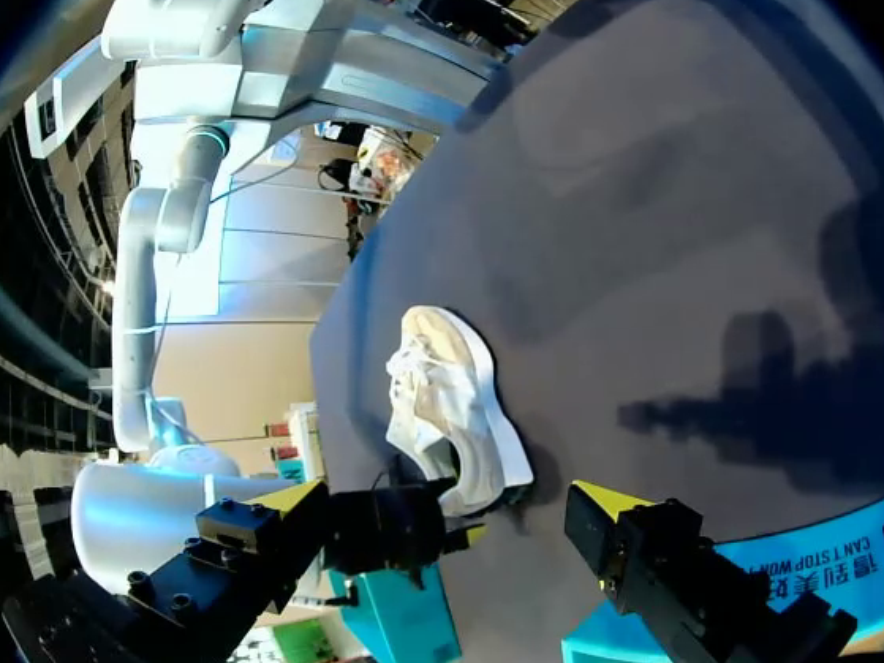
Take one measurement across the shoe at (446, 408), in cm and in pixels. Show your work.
Physical span ≈ 13.8 cm
Edge pixels: (388, 429), (496, 391)
Span in pixels = √((496 - 388)² + (429 - 391)²) = 114 px
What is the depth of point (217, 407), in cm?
186.9
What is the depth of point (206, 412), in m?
1.816
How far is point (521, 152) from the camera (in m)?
0.354
